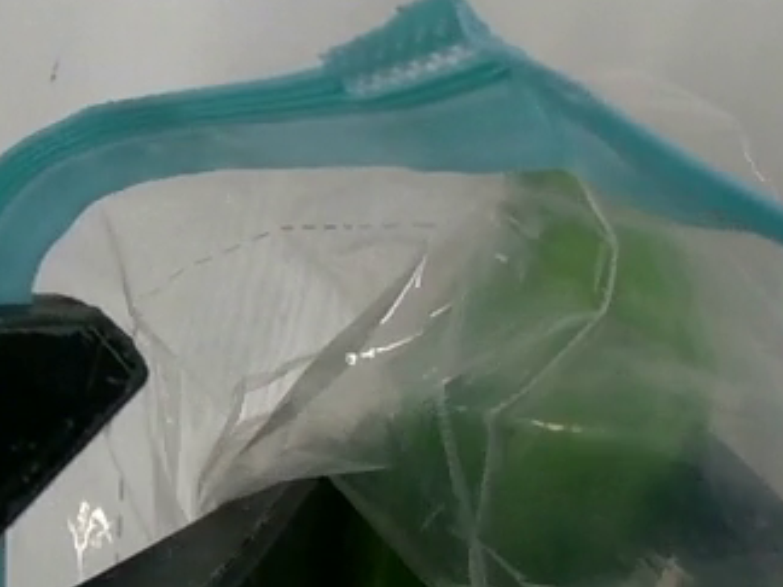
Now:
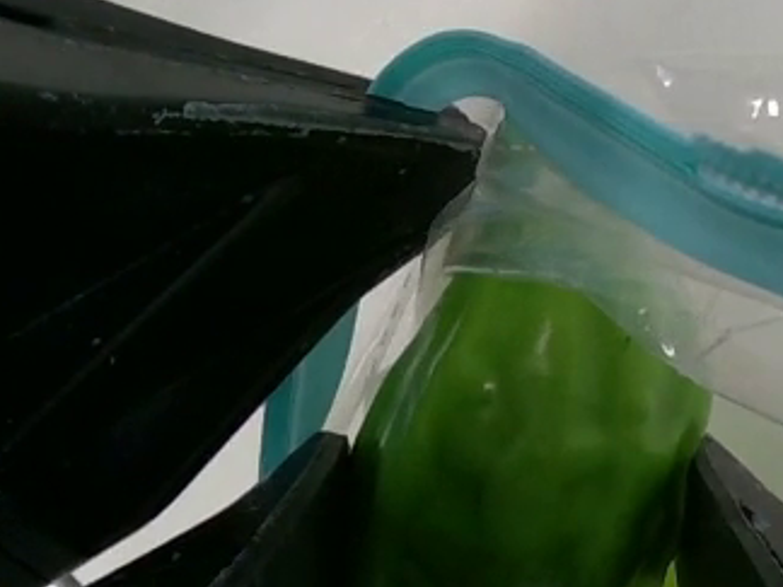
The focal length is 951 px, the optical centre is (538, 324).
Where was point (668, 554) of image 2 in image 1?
moved
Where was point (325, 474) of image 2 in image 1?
on the gripper
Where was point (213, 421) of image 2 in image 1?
moved
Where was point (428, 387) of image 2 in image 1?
moved
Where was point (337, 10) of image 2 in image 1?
hidden
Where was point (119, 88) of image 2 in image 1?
moved
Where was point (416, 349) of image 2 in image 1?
moved
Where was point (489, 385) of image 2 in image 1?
moved
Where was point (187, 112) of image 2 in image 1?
moved
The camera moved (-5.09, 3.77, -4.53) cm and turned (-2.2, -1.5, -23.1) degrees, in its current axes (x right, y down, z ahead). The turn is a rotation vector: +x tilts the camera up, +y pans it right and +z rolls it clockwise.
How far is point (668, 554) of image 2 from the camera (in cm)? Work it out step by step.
In image 1: it moved, so can't triangulate
Estimated depth: about 13.4 cm
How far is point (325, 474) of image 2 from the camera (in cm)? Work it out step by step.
In image 1: it moves with the camera, so can't triangulate
Estimated depth: about 12.3 cm
